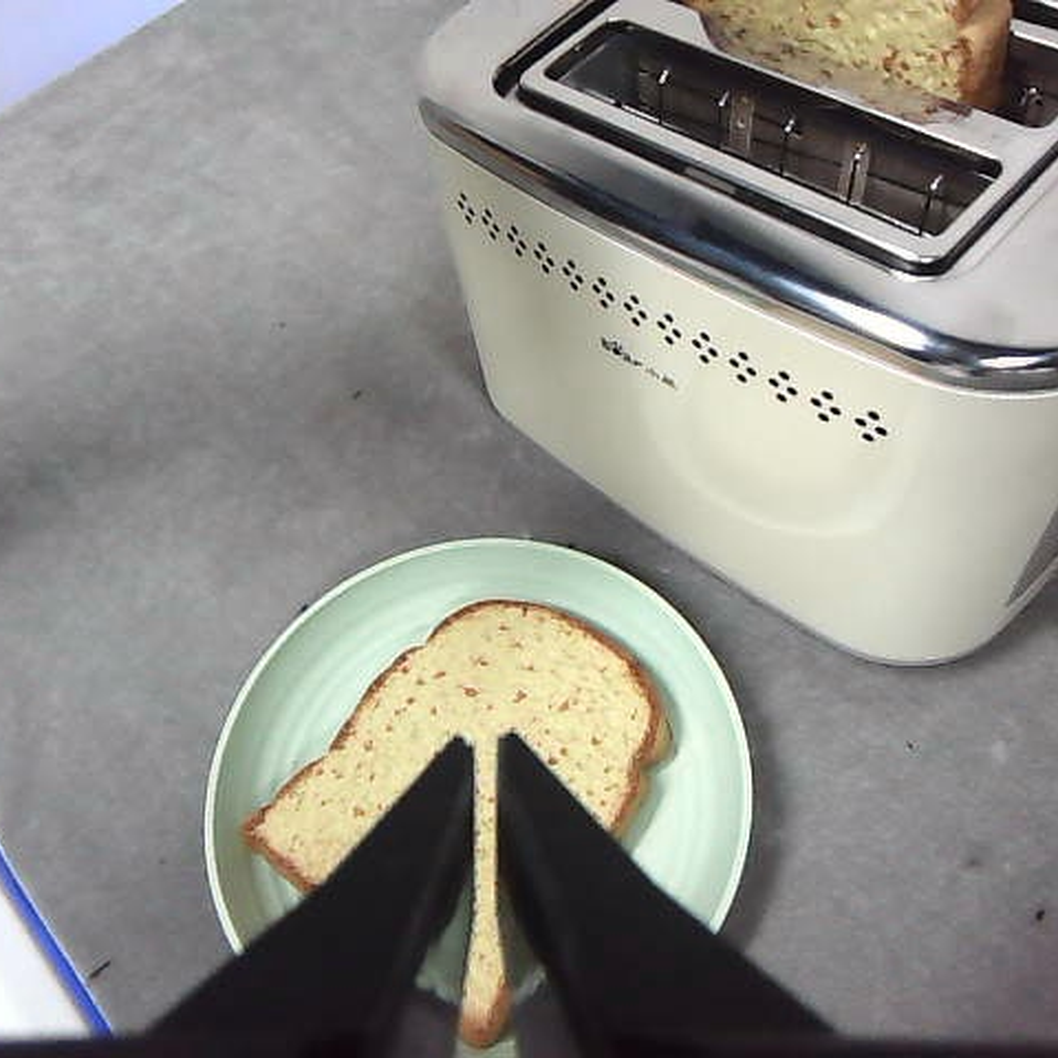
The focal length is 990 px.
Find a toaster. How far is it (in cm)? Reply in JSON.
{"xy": [770, 419], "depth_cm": 29.8}
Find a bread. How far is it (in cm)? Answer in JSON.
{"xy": [508, 693], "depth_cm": 38.4}
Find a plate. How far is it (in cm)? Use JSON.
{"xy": [309, 708], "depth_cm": 40.2}
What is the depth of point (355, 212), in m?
0.59
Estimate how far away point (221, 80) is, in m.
0.69
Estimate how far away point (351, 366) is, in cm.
52.2
